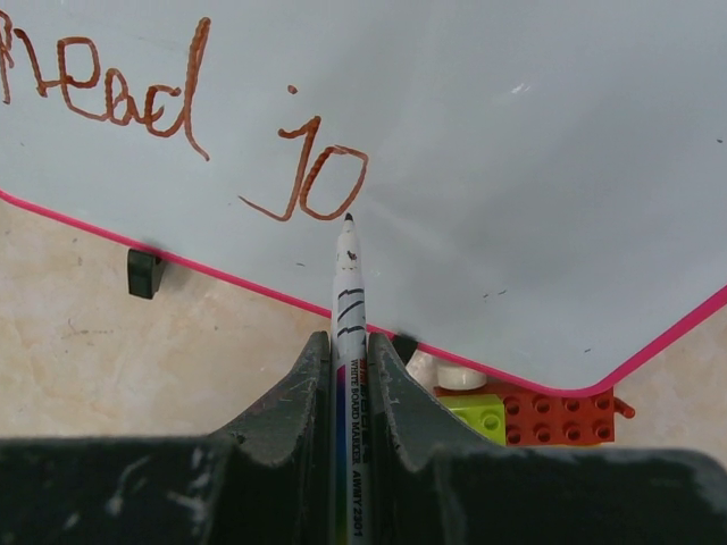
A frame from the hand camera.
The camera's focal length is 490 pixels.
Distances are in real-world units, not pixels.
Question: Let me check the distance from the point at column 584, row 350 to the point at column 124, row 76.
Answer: 22.6 cm

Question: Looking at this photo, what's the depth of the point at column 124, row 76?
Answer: 18.5 cm

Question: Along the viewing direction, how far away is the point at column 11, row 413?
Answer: 30.2 cm

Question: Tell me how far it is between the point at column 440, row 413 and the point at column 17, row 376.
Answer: 31.4 cm

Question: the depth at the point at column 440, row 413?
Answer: 8.6 cm

